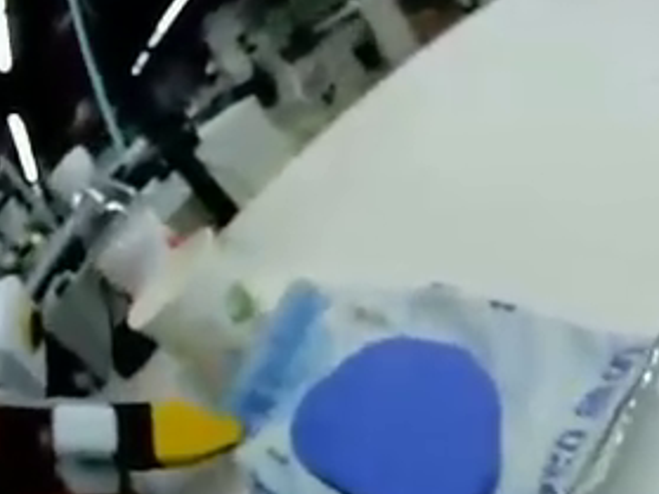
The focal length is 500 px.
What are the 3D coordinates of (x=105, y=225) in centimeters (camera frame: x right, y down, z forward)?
(-14.8, -1.9, 30.2)

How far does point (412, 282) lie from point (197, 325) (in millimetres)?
115

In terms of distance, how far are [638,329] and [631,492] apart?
0.207 ft

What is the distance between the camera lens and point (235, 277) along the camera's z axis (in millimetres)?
272

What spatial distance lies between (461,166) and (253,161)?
1.665 m

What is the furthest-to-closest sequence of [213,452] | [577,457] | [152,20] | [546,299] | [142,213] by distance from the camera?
[152,20], [142,213], [213,452], [546,299], [577,457]

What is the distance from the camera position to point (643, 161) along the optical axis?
0.219 metres

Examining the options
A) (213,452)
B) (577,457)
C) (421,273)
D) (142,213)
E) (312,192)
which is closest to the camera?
(577,457)

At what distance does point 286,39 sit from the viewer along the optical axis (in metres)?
4.362

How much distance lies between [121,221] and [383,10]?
3849 mm

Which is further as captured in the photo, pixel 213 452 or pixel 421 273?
pixel 421 273

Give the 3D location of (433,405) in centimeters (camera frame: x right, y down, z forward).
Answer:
(3.5, 5.5, 16.6)

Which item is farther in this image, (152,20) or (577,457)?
(152,20)

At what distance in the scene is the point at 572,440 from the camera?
0.121 metres

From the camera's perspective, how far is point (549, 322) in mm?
157

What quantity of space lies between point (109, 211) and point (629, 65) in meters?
0.379

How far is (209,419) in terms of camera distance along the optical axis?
227 mm

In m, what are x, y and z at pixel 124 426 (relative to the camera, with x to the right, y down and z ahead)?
(-0.099, 0.073, 0.204)

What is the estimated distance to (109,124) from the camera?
1.550 ft

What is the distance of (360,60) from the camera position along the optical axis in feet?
13.821

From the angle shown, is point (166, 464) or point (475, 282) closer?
point (166, 464)

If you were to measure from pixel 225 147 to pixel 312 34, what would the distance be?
2850 millimetres

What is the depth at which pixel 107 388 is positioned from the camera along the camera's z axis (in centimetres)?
50.2
